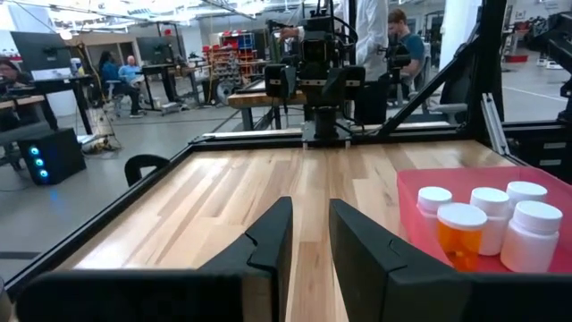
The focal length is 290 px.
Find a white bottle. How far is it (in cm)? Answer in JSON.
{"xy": [489, 198], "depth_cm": 31.3}
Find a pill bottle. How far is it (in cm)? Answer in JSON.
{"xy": [461, 223], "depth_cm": 28.9}
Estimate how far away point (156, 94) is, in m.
5.33
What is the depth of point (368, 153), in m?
0.68
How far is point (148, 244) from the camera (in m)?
0.41
